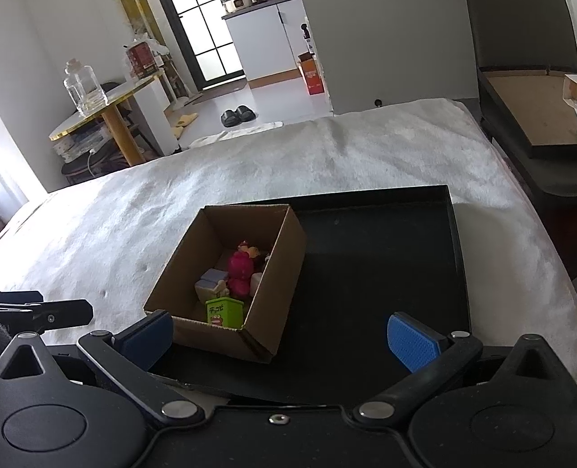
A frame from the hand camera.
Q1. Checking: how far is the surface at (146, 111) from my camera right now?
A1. about 5.8 ft

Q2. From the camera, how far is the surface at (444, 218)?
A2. about 1.5 ft

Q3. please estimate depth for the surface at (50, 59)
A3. about 4.5 ft

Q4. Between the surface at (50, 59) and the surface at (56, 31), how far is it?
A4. about 0.6 ft

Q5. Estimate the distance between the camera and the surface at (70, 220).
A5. about 2.8 ft

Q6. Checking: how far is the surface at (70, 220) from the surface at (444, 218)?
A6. about 3.2 ft

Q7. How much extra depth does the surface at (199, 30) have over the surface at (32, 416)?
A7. about 8.8 ft

